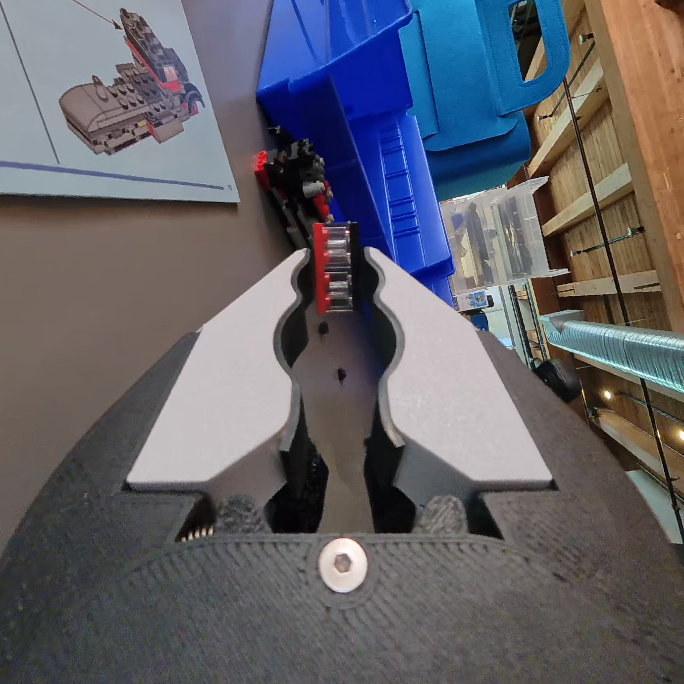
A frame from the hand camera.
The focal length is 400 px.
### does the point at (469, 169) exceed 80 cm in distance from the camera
No

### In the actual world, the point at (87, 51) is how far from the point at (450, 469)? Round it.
14 cm

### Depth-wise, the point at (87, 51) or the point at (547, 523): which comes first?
The point at (547, 523)

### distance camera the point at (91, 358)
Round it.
10 cm

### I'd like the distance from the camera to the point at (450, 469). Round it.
7 cm

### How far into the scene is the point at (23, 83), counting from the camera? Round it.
9 cm

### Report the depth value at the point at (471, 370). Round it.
9 cm

